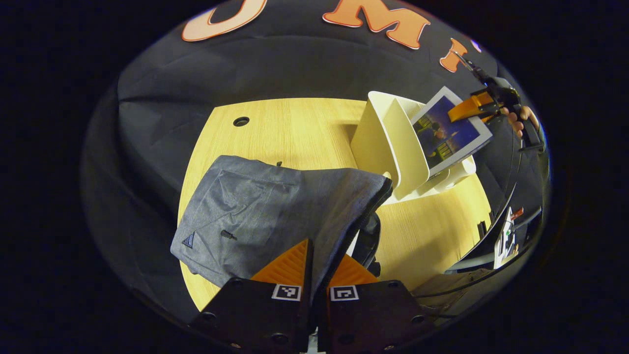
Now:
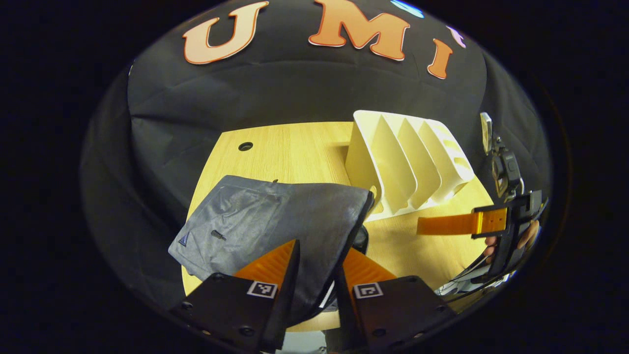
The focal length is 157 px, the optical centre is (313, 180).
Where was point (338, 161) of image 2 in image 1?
[343, 139]
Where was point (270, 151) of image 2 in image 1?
[269, 127]
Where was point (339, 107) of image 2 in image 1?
[346, 85]
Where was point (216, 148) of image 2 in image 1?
[208, 123]
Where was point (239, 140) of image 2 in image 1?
[233, 115]
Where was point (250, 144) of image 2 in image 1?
[247, 119]
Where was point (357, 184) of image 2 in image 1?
[365, 166]
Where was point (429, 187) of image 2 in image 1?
[437, 176]
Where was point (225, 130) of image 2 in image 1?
[219, 105]
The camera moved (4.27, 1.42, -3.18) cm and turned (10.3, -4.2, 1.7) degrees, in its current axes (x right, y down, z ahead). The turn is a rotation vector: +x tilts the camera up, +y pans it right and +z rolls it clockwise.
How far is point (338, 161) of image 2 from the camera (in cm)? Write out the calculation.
Match in image 1: (343, 139)
Lens distortion: too large to triangulate
Estimated depth ≈ 51.0 cm
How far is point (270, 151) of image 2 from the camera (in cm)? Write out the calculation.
Match in image 1: (269, 127)
Lens distortion: too large to triangulate
Estimated depth ≈ 53.5 cm
